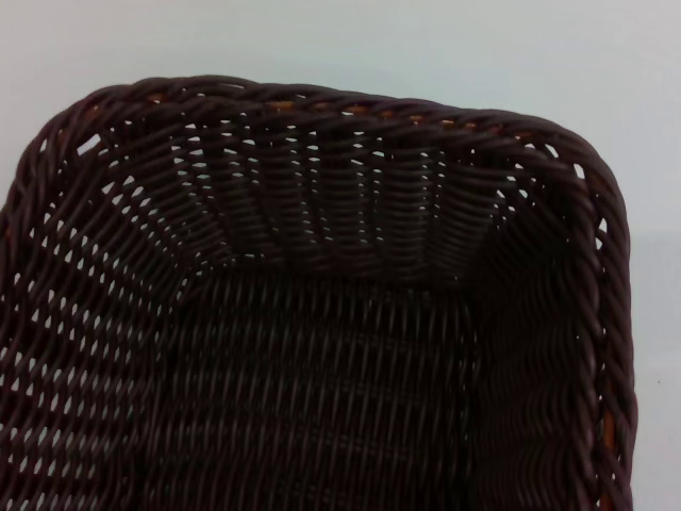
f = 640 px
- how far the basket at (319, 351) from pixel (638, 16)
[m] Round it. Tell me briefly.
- Taking depth into account, the basket at (319, 351) and pixel (638, 16) are 0.24 m apart.
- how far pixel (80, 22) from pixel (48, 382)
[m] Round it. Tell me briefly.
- Taking depth into account, pixel (80, 22) and pixel (48, 382) are 0.23 m apart.
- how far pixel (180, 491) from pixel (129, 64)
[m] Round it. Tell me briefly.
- Taking depth into account, pixel (180, 491) and pixel (129, 64) are 0.23 m apart.
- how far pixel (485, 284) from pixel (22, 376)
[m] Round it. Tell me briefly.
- Taking depth into account, pixel (485, 284) and pixel (22, 376) are 0.17 m apart.
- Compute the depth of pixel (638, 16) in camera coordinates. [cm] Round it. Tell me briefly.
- Looking through the camera, pixel (638, 16) is about 34 cm away.
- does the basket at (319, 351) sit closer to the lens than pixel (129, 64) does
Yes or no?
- yes
